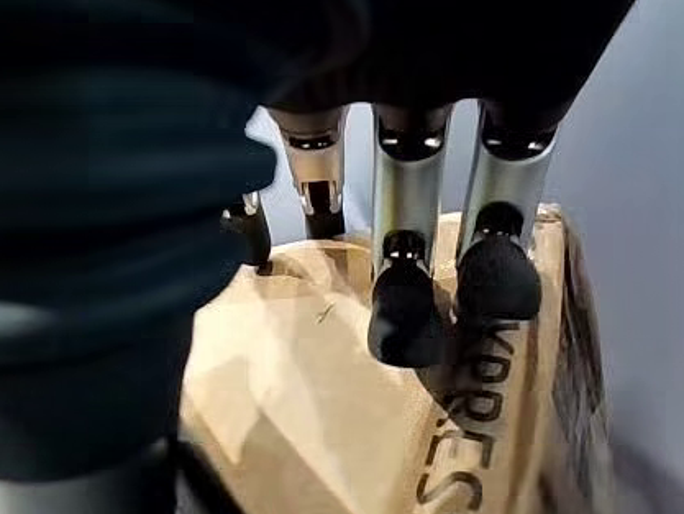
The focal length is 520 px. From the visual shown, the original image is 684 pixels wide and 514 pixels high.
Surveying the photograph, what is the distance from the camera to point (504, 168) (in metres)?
0.116

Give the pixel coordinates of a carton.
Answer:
(355, 411)

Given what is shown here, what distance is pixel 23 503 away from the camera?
6.2 cm

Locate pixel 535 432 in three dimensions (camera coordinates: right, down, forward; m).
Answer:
(0.039, 0.035, 0.098)

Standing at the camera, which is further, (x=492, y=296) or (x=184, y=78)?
(x=492, y=296)

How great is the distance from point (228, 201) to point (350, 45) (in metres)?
0.026

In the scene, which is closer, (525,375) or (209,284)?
(209,284)

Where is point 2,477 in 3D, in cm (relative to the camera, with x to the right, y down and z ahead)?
(-4.0, 2.6, 6.1)

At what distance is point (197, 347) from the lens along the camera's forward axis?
0.143 metres

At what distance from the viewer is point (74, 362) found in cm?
5.7

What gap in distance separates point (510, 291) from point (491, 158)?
2.9 centimetres

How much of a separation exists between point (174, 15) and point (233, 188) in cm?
1.9

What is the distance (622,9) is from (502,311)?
0.059 meters

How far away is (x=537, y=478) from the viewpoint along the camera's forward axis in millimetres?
93

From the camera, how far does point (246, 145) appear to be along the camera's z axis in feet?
0.225

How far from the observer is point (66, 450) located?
61 mm

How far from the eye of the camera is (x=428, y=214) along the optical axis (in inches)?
5.08
